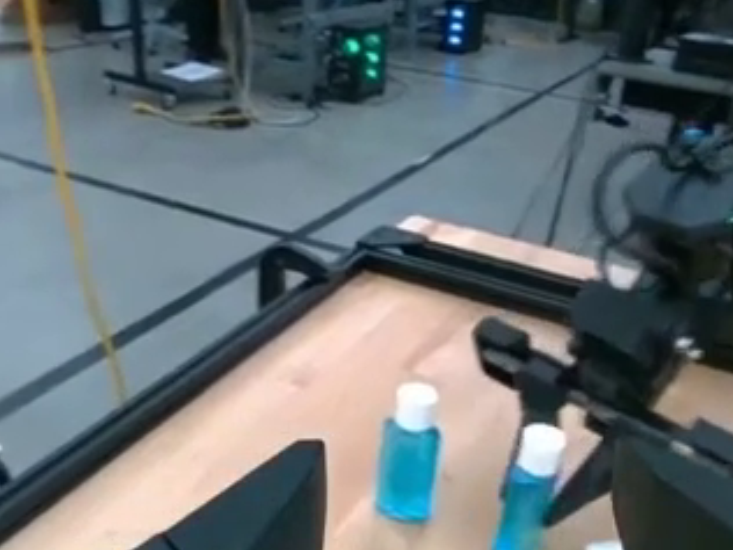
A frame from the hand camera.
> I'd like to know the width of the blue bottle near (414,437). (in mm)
35 millimetres wide.
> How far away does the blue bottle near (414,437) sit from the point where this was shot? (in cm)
Approximately 44.0 centimetres.
